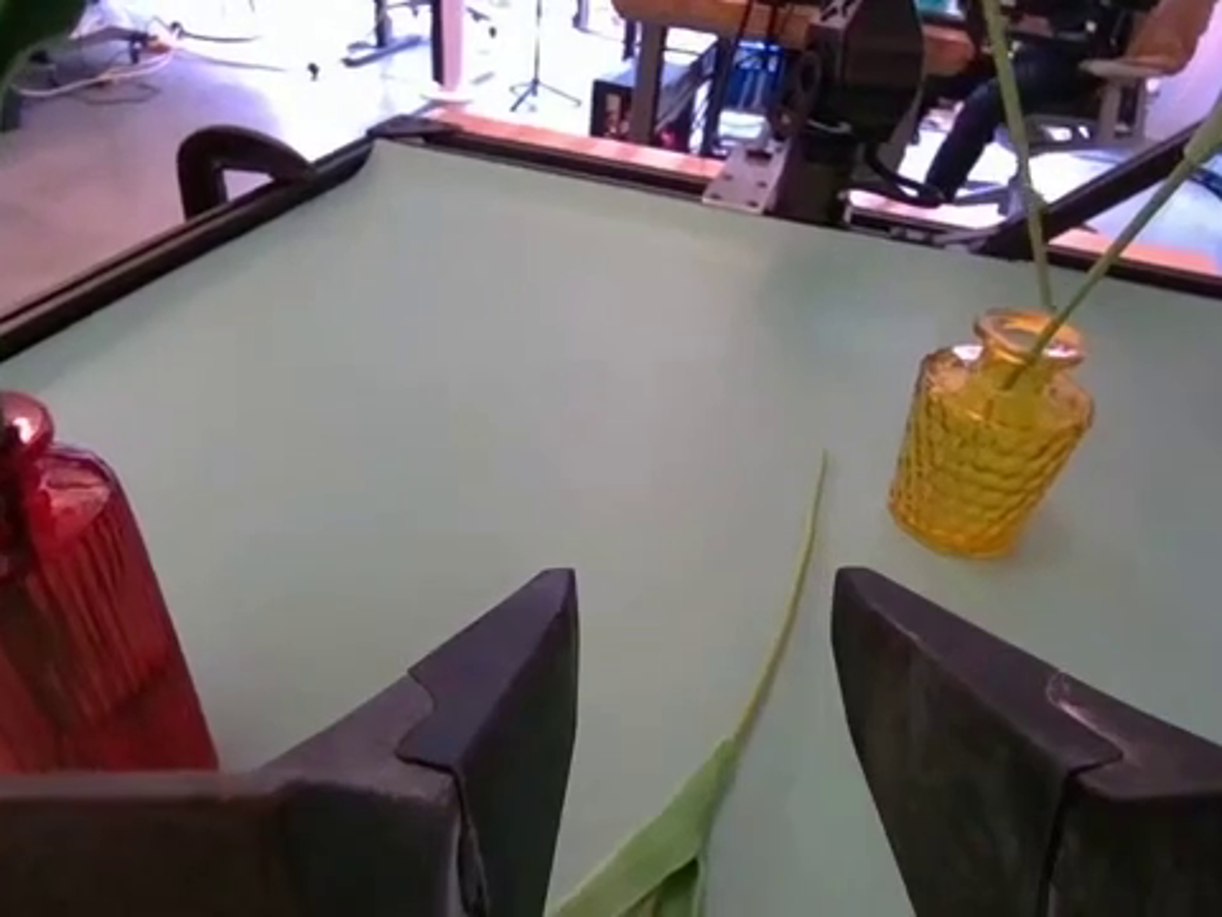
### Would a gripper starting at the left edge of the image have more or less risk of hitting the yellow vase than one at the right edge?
less

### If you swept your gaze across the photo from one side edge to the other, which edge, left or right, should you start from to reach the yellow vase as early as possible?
right

